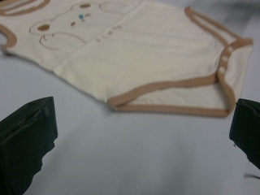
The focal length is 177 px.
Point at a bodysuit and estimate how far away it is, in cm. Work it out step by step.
Pixel: (137, 57)
Endpoints: (0, 47), (246, 62)
Size in pixels = √((246 − 0)² + (62 − 47)²) = 246 px
True size ≈ 35.1 cm
Distance from the camera = focal length × true size / size in pixels = 177 × 35.1 / 246 = 25.3 cm
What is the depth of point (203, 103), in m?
0.191
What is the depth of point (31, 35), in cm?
28.9
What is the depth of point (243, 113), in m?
0.079
